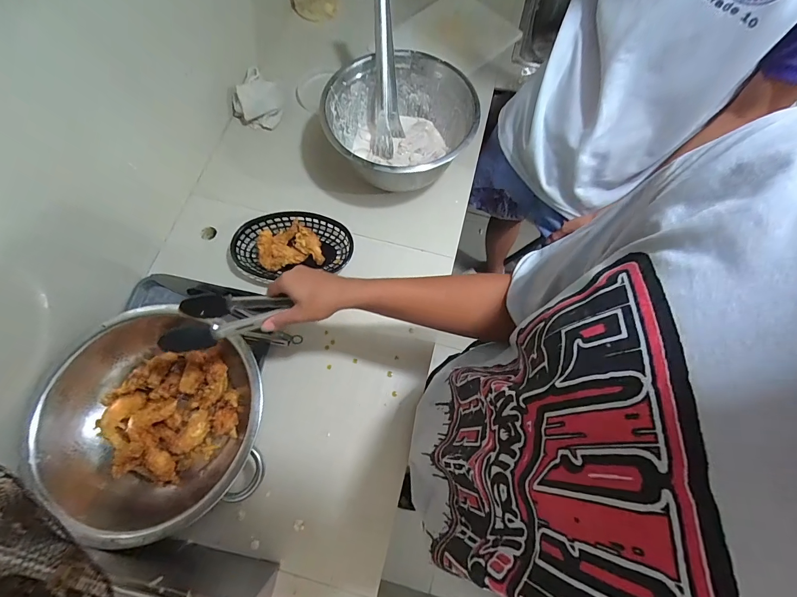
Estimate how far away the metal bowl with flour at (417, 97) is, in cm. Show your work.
Endpoints: (320, 120), (480, 120)
Actual size ≈ 31.6 cm
Size in pixels = 480 − 320 = 160 px
Focal length ≈ 360 px
Distance = focal length × actual size / size in pixels = 360 × 31.6 / 160 = 71.1 cm
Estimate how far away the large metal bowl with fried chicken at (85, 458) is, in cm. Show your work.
Endpoints: (144, 306), (144, 545)
Actual size ≈ 38.5 cm
Size in pixels = 545 − 306 = 239 px
Distance = focal length × actual size / size in pixels = 360 × 38.5 / 239 = 58.0 cm
